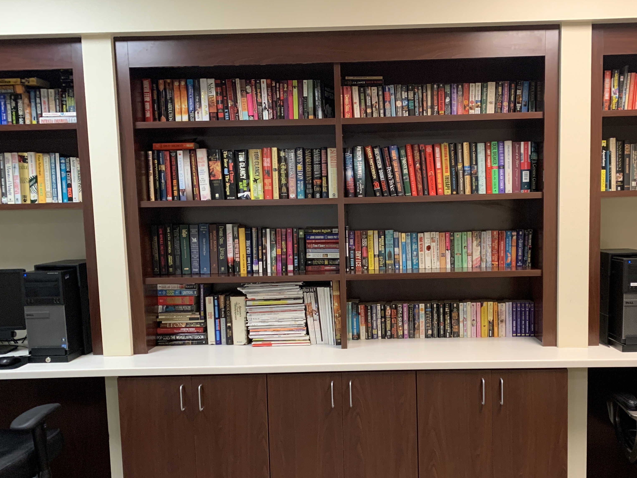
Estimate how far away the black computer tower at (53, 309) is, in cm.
241.0
